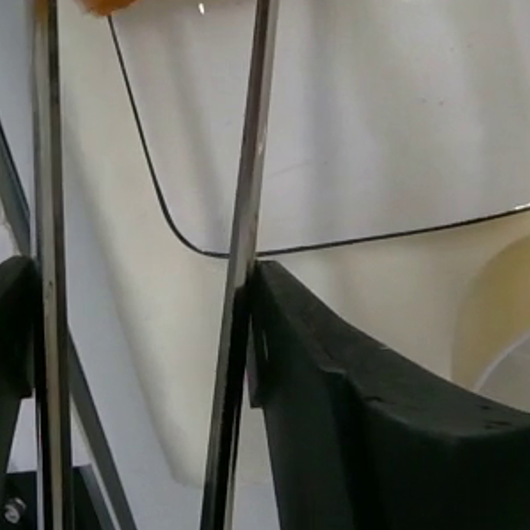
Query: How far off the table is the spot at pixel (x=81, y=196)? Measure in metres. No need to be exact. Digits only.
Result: 0.00
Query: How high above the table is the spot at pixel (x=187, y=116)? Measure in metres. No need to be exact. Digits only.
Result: 0.02
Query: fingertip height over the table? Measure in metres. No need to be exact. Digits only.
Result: 0.14
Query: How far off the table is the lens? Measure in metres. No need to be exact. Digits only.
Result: 0.27
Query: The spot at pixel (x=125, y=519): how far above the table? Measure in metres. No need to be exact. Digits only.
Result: 0.00
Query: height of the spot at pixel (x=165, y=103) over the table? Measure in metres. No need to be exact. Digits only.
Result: 0.02
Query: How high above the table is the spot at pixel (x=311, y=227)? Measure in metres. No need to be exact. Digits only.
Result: 0.02
